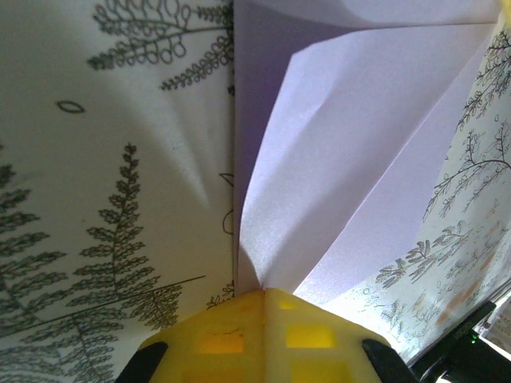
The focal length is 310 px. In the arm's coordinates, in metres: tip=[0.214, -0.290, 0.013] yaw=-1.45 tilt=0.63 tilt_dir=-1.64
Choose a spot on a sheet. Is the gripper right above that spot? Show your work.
Sheet: pixel (343, 136)
Spot straight below the gripper: (261, 302)
Gap right in the picture ≈ 0.026 m
Gap up in the picture ≈ 0.047 m
Picture right, in the arm's axes = (cos(yaw), sin(yaw)) = (cos(-1.45), sin(-1.45)) = (0.121, -0.993)
Picture up, in the arm's axes = (-sin(yaw), cos(yaw)) = (0.993, 0.121)
Move = gap right × picture right + gap up × picture up = 0.026 × (0.121, -0.993) + 0.047 × (0.993, 0.121) = (0.050, -0.020) m
New position = tip + move = (0.214, -0.290) + (0.050, -0.020) = (0.264, -0.310) m
Length of the move = √(0.050² + (-0.020)²) = 0.054 m
Lined up (within 0.02 m)? 0.054 ≥ 0.02, so no
